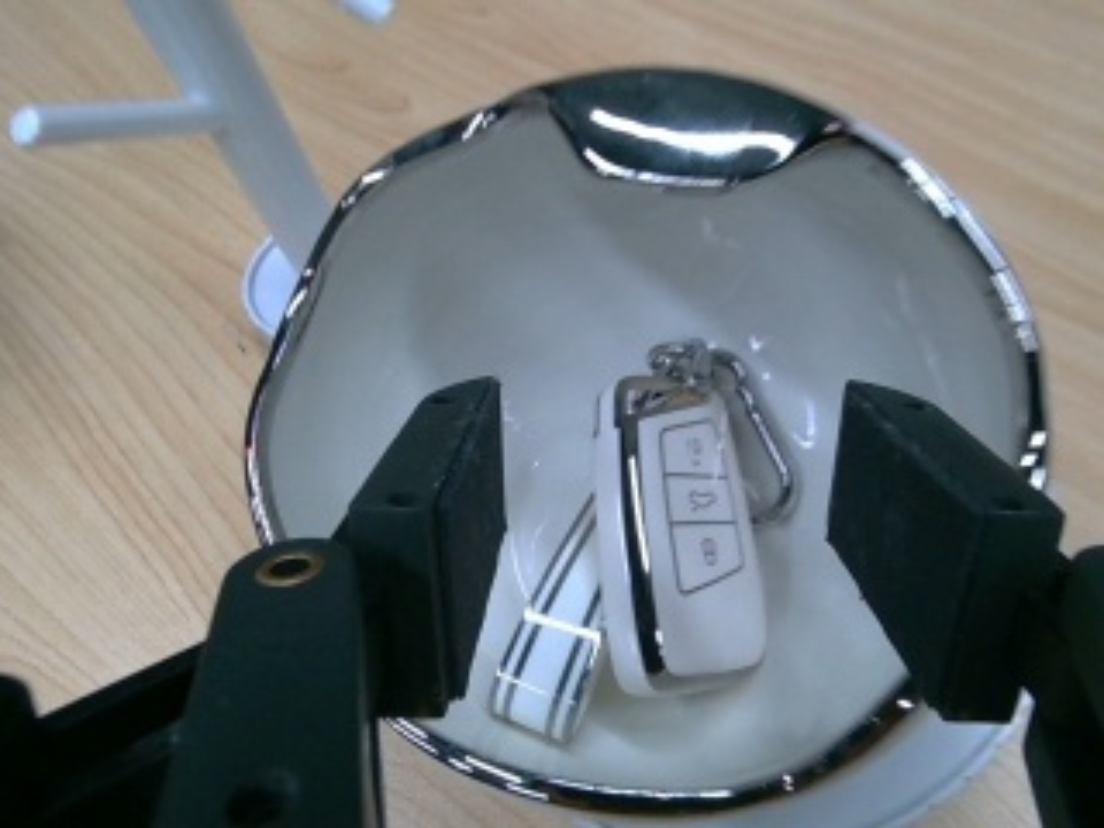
Prompt: From the image, estimate how long the key fob really is. Use cm. Number only.
Response: 6.5

